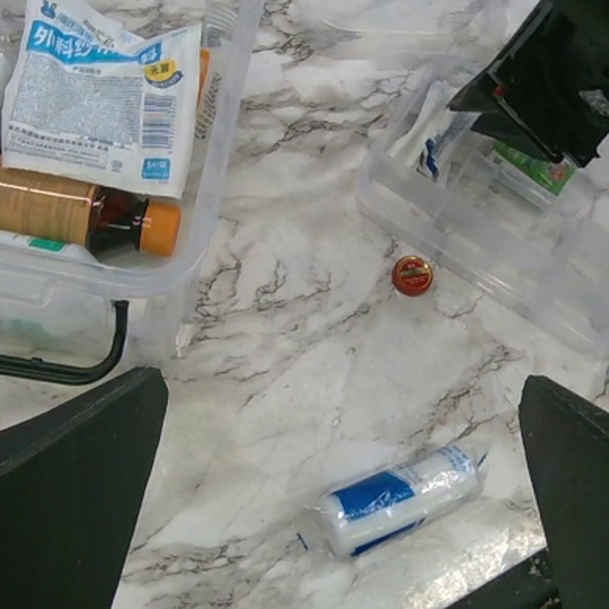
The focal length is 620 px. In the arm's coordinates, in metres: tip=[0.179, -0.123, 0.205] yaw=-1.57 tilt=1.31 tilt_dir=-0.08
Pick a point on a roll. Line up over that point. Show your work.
Roll: at (397, 499)
Spot straight below the gripper: (244, 497)
Offset right in the picture ≈ 0.073 m
Offset up in the picture ≈ -0.002 m
Picture right, in the arm's axes = (cos(yaw), sin(yaw)) = (cos(-1.57), sin(-1.57)) = (0.001, -1.000)
Picture up, in the arm's axes = (-sin(yaw), cos(yaw)) = (1.000, 0.001)
Move = offset right × picture right + offset up × picture up = 0.073 × (0.001, -1.000) + (-0.002) × (1.000, 0.001) = (-0.002, -0.073) m
Target = tip + move = (0.179, -0.123) + (-0.002, -0.073) = (0.177, -0.196) m
Distance to move = √((-0.002)² + (-0.073)²) = 0.073 m
Lined up before the move (within 0.02 m)? 0.073 ≥ 0.02, so no
